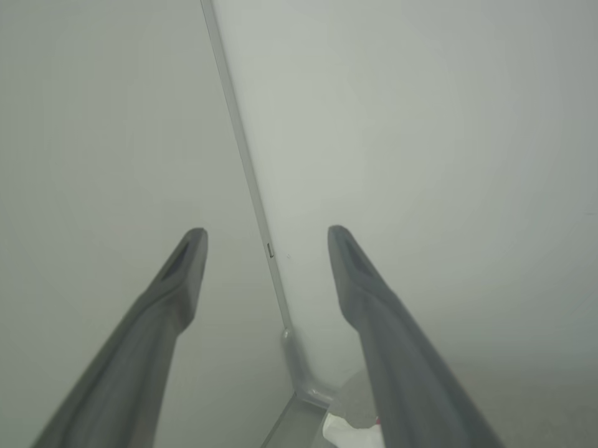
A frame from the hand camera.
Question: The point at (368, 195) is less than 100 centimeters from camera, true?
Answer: yes

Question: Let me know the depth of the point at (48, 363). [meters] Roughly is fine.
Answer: 0.33

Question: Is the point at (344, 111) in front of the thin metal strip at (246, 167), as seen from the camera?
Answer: yes

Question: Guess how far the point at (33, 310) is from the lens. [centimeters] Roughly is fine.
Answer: 32

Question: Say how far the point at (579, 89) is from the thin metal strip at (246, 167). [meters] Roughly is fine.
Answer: 0.54

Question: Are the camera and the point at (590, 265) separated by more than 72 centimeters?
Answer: no

